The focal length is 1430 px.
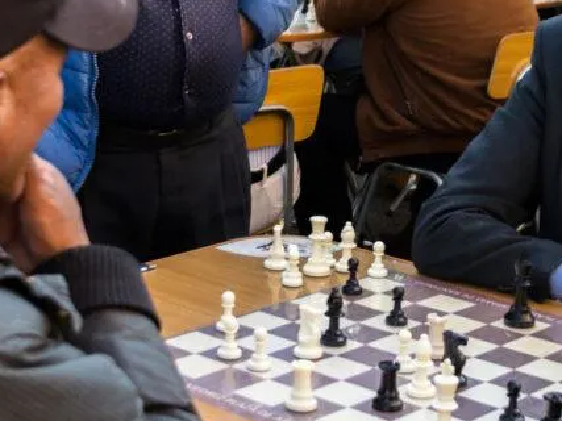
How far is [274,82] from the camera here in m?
4.73

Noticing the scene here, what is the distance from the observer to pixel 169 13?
347cm

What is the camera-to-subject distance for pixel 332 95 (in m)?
5.84

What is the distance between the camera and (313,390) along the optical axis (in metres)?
2.31

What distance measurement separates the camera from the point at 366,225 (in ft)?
17.7

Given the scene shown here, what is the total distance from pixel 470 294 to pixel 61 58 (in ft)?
4.73

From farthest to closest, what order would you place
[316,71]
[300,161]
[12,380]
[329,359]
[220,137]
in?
[300,161], [316,71], [220,137], [329,359], [12,380]

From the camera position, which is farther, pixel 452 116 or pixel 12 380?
pixel 452 116

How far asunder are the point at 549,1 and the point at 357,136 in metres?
1.95

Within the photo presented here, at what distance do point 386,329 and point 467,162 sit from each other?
0.60 meters

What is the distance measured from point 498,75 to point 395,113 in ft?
1.49

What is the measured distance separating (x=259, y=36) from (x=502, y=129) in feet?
3.32

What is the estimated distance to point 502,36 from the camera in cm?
537

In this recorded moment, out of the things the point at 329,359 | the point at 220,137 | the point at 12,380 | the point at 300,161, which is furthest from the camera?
the point at 300,161

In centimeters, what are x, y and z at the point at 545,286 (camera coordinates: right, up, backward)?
(52, -15, -277)

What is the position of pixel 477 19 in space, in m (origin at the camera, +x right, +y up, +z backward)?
(0.73, 0.72, -5.32)

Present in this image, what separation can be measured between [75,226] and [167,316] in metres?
0.82

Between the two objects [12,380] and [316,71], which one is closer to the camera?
[12,380]

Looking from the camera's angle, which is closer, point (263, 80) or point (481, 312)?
point (481, 312)

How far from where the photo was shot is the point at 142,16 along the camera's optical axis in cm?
344

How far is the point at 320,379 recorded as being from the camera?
7.72 feet

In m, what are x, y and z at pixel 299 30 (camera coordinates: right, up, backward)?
(0.08, 0.75, -5.91)

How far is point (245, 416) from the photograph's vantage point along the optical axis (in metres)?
2.21
